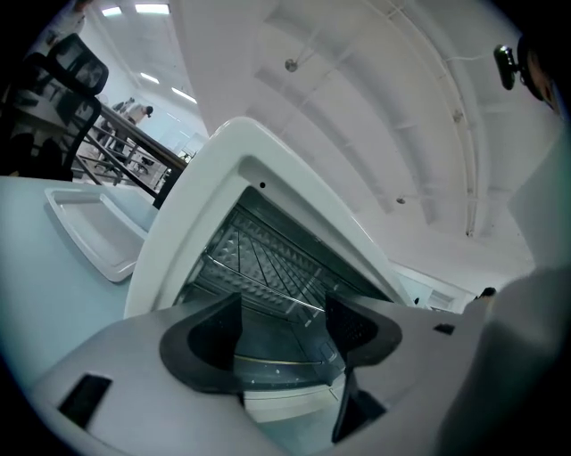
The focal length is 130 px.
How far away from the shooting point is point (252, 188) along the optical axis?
0.230ft

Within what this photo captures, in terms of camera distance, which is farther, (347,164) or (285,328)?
(347,164)

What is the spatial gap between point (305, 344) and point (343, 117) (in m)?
3.444

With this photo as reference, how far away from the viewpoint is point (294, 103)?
7.986 ft

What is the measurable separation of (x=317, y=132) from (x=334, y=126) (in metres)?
0.504

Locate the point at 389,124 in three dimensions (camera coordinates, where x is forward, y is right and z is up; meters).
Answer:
(1.718, 1.935, 1.920)

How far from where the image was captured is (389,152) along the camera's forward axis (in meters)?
2.229

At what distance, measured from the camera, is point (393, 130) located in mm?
1771

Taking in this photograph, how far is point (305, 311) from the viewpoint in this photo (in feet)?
1.162

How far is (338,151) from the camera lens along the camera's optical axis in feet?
10.211

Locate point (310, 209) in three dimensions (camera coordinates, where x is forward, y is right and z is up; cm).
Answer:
(7.4, 1.5, 1.1)

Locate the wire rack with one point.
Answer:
(268, 272)

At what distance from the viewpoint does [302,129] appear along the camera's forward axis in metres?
3.067

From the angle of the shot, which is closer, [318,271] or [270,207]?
[270,207]

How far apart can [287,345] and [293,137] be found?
4304mm

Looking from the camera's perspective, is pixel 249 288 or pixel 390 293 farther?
pixel 249 288

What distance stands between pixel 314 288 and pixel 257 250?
20.9 cm

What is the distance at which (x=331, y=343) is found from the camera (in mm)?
240
